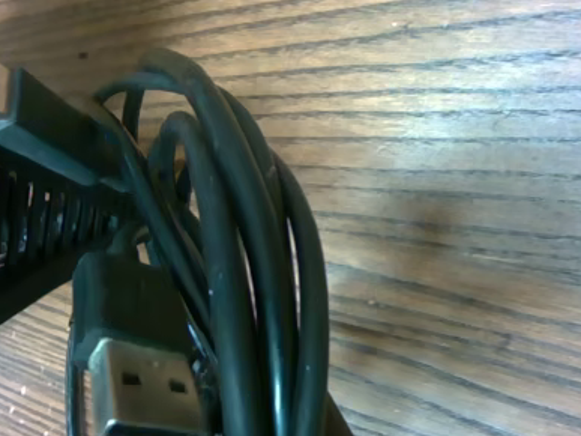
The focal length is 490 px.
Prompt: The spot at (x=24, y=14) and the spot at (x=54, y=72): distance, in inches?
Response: 1.3in

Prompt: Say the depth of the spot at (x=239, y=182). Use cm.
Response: 8.3cm

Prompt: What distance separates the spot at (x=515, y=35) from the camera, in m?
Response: 0.131m

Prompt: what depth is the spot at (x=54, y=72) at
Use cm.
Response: 19.2cm

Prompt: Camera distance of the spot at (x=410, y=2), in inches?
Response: 5.6in

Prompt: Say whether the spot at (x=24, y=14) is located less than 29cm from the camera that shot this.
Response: Yep

